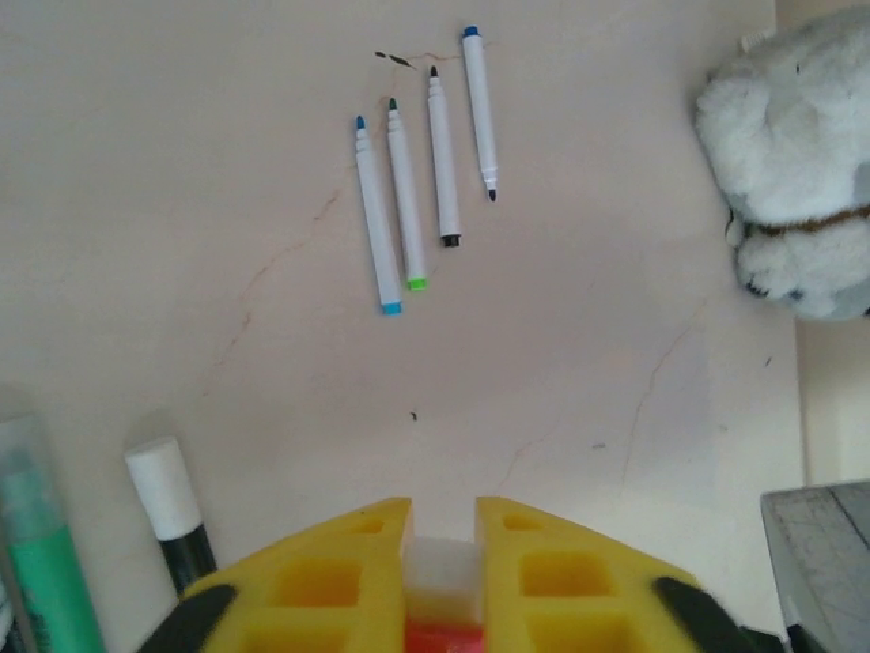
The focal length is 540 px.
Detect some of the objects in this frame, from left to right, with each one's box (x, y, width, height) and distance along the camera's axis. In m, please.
- green bottle: [0, 415, 105, 238]; 0.156 m
- white marker pen: [125, 437, 93, 158]; 0.175 m
- white marker pen: [356, 116, 46, 200]; 0.241 m
- white marker pen: [387, 98, 40, 193]; 0.246 m
- white marker pen: [428, 65, 33, 183]; 0.259 m
- white marker pen: [462, 26, 36, 175]; 0.271 m
- white plush toy: [697, 7, 173, 313]; 0.394 m

